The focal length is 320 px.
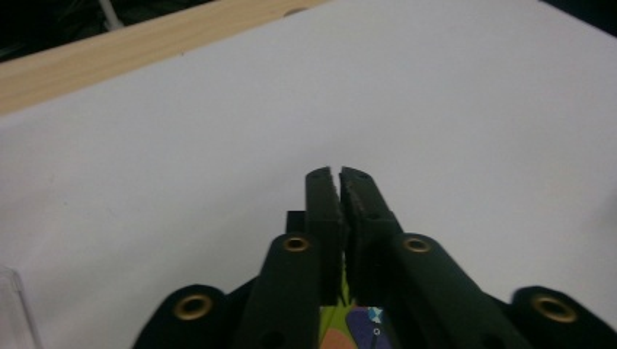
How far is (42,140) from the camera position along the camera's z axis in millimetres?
209

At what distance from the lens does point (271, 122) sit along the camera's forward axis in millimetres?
233

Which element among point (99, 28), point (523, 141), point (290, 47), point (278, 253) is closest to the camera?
point (278, 253)

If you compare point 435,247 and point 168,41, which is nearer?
point 435,247

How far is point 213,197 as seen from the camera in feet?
0.642

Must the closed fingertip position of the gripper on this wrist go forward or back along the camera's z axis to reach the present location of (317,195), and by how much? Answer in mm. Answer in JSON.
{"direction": "back", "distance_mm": 24}

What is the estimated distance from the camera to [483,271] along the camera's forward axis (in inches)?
7.21

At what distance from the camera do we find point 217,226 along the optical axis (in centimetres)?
18.5

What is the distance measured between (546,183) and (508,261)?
0.245 feet

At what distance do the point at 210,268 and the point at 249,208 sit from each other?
4.1cm

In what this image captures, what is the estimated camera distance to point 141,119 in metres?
0.225

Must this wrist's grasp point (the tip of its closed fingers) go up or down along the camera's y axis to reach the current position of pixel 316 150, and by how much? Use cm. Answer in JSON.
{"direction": "up", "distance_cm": 2.4}

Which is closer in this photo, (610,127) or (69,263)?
(69,263)

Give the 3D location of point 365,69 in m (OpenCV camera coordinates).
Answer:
(0.050, -0.092, 0.275)

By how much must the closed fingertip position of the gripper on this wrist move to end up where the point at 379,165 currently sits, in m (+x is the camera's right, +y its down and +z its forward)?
(0.039, -0.014, 0.106)

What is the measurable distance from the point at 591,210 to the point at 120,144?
0.323 m

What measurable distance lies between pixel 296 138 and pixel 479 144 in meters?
0.138

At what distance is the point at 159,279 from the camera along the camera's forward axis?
0.166 metres

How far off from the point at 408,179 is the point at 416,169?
0.038 feet

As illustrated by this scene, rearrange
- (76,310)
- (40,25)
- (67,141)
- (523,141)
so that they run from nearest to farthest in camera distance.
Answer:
(76,310), (67,141), (523,141), (40,25)

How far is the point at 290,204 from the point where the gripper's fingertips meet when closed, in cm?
8.7

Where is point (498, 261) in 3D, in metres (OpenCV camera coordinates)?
(0.113, 0.052, 0.187)

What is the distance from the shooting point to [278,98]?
0.248 metres

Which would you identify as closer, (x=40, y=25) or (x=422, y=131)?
(x=422, y=131)

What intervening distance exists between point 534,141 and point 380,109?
122 millimetres

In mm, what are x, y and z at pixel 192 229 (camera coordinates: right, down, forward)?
(-67, 32, 183)

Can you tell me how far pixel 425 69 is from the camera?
0.281 meters
